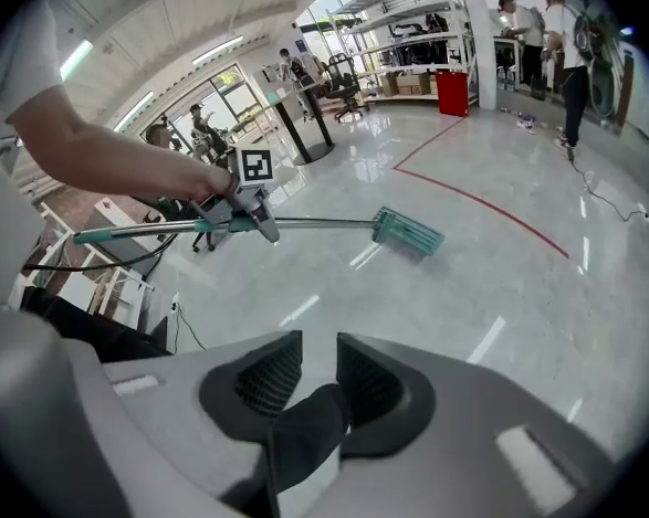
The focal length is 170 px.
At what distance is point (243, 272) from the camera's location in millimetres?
1066

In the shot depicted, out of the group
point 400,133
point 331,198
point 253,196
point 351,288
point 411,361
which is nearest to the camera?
point 411,361

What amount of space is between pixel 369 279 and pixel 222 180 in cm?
65.6

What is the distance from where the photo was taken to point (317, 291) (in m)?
0.795

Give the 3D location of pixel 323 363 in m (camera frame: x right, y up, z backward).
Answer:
(-0.001, -0.419, -0.606)

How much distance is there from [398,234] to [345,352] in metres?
0.677

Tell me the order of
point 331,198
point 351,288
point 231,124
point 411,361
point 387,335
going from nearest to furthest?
point 411,361 → point 387,335 → point 351,288 → point 331,198 → point 231,124

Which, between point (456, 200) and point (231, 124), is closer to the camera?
point (456, 200)

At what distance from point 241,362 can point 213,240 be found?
1.807 metres

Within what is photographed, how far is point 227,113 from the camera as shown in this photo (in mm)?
3117

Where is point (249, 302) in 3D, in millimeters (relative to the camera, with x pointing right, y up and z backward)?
(-439, -255, -911)

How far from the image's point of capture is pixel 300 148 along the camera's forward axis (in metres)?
1.442

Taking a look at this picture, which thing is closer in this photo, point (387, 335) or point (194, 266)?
point (387, 335)

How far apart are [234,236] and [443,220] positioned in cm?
151.9

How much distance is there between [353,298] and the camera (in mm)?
710

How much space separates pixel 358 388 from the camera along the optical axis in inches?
3.24

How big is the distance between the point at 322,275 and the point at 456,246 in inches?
25.23

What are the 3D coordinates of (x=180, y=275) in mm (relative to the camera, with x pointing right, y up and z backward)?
(-1500, -181, -1407)

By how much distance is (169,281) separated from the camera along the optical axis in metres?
1.448

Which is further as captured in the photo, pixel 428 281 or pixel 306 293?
pixel 306 293

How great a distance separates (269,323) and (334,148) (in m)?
1.747

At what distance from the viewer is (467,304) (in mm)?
518

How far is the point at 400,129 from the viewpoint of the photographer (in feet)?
4.531
